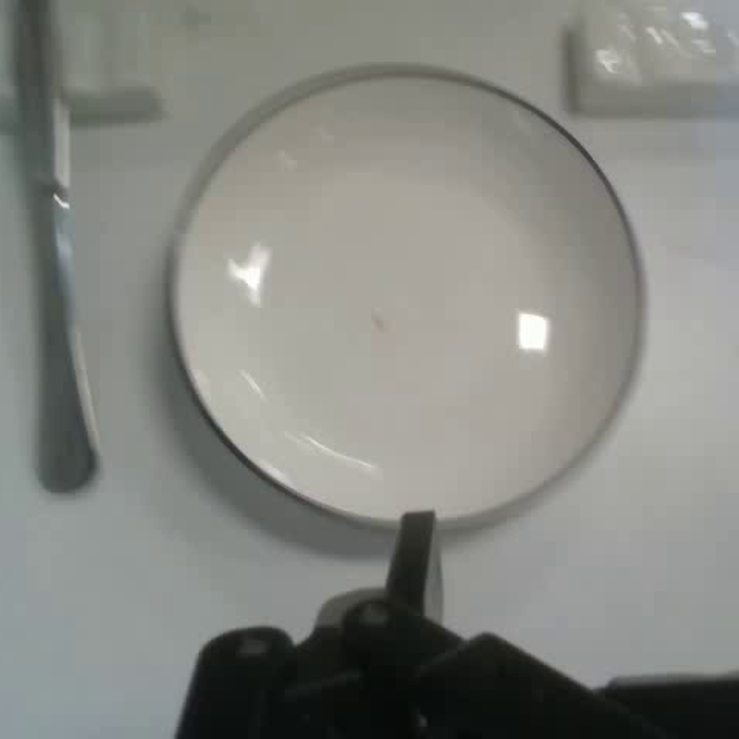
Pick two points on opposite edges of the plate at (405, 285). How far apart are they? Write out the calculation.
Real span ≈ 18.2 cm
Edges: (173, 296), (639, 296)
Span in the image = 639 - 173 = 466 px
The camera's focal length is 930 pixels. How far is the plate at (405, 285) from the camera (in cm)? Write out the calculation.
Distance from the camera = focal length × real span / span in the image = 930 × 18.2 / 466 = 36.3 cm
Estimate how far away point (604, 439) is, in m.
0.368
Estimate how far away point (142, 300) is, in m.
0.379
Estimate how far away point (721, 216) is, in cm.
41.7
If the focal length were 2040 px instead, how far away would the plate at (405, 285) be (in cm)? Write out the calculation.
Distance from the camera = focal length × real span / span in the image = 2040 × 18.2 / 466 = 79.7 cm
